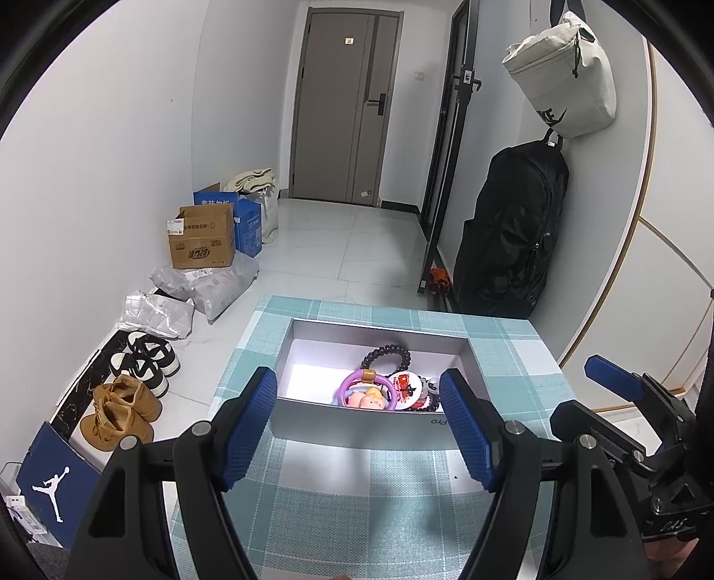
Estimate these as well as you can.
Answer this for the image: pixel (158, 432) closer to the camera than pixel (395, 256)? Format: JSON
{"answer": true}

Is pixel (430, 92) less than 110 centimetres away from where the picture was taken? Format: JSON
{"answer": false}

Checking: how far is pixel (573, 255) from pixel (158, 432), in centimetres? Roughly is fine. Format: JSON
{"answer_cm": 109}

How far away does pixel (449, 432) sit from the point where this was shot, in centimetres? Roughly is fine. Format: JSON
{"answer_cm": 20}

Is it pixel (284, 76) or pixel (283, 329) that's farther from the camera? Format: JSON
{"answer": "pixel (284, 76)"}

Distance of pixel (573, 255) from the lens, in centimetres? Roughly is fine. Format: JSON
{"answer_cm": 43}

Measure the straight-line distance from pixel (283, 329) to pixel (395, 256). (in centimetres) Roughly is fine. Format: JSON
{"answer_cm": 133}

